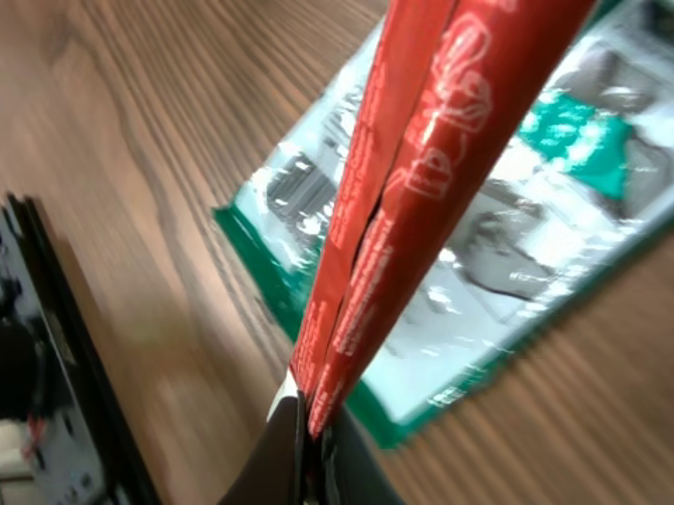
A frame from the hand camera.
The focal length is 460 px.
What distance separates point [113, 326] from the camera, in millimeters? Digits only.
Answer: 294
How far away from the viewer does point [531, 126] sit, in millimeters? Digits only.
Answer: 160
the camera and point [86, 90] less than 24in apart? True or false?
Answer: true
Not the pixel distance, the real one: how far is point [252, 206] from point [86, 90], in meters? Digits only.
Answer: 0.212
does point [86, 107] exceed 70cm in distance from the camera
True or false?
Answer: false
